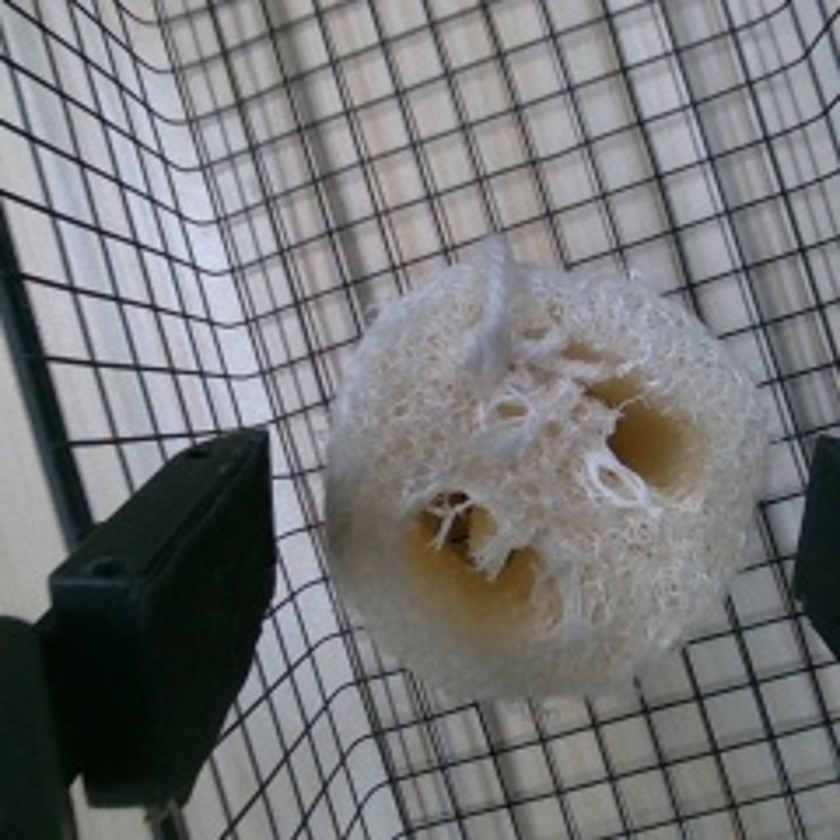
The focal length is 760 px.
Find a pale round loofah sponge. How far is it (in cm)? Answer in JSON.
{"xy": [547, 439], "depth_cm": 9.9}
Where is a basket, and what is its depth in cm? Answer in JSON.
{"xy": [236, 159], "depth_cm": 18.7}
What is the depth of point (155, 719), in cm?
6.5
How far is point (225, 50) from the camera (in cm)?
18.7
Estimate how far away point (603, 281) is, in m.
0.09
